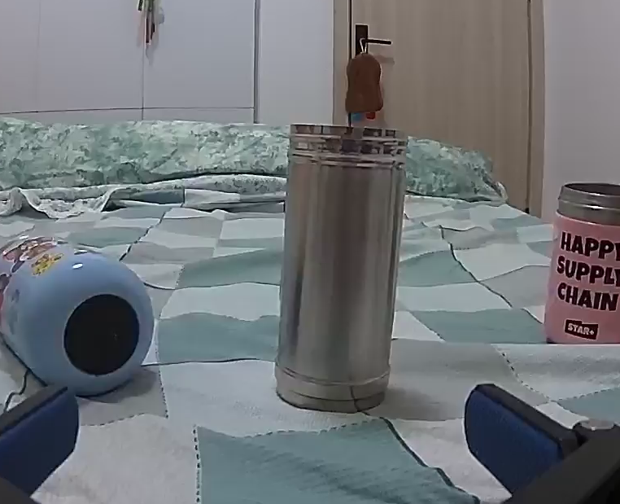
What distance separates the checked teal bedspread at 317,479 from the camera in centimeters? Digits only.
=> 22.8
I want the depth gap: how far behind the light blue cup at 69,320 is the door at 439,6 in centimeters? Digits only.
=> 202.0
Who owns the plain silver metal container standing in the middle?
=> The photo can't tell us who owns it.
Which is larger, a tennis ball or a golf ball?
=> A tennis ball
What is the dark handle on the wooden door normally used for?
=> Opening and closing the door
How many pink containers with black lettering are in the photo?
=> There is one pink container with black lettering.
